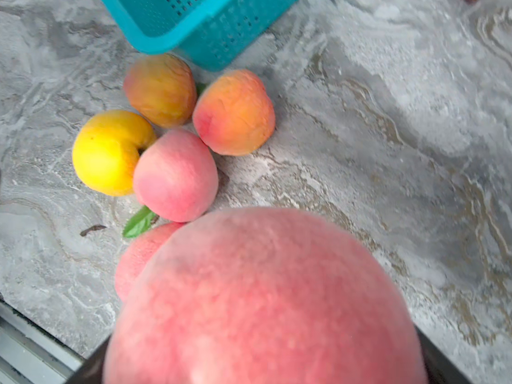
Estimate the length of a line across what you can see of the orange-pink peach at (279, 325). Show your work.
Actual span ~ 7.2 cm
Edges: (116, 325), (412, 325)
Span in the image = 412 - 116 = 296 px
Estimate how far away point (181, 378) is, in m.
0.063
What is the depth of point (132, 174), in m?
0.295
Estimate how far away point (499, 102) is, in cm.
26.2
